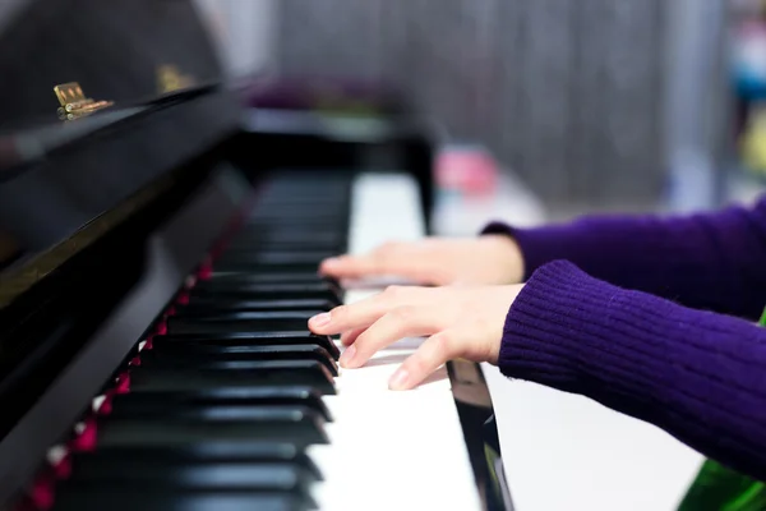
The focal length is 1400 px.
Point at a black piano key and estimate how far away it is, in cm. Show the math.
Location: (204, 454)
Opposite edges: (74, 454), (317, 466)
Span in the image = √((317 - 74)² + (466 - 454)²) = 243 px
Real span ≈ 9.3 cm
Distance from the camera = focal length · real span / span in the image = 1400 · 9.3 / 243 = 53.6 cm
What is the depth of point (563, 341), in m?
0.633
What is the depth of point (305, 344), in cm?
65.0
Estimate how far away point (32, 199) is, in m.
0.574
